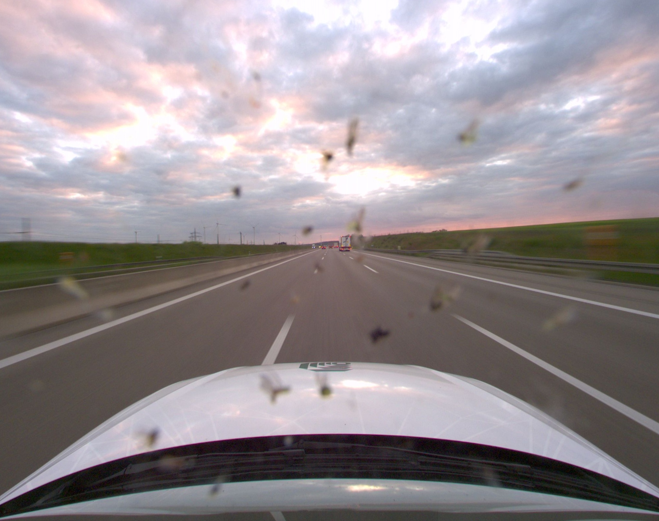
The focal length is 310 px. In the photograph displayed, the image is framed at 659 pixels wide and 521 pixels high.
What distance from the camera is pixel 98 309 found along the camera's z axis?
7.48m

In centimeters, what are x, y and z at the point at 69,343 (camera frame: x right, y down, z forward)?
(-426, 134, 511)

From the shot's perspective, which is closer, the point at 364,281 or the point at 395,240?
the point at 364,281

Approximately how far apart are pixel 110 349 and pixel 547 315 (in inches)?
315

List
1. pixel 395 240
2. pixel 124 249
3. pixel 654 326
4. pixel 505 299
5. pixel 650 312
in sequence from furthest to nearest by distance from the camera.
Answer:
pixel 395 240, pixel 124 249, pixel 505 299, pixel 650 312, pixel 654 326

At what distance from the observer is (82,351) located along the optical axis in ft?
15.3

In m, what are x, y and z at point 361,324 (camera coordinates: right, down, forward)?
(0.60, 1.19, 6.13)

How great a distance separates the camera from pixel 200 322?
20.9 feet

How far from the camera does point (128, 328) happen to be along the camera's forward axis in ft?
19.9

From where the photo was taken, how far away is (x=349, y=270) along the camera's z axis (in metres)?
19.0

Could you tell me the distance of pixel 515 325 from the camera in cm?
590

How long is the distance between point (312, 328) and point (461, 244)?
31.3 m

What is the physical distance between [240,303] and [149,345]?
11.6 feet

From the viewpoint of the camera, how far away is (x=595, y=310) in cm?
712

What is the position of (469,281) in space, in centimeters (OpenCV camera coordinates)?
(549, 80, 1258)

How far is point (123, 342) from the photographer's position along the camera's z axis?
5.12 m

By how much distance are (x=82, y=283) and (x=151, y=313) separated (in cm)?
173

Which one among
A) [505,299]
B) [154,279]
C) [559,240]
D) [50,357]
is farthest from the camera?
[559,240]

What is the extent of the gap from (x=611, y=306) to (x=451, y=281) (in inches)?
215

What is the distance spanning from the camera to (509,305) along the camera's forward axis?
304 inches

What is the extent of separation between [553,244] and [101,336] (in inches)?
921

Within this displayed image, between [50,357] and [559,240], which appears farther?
[559,240]

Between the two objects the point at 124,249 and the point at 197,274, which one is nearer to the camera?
the point at 197,274
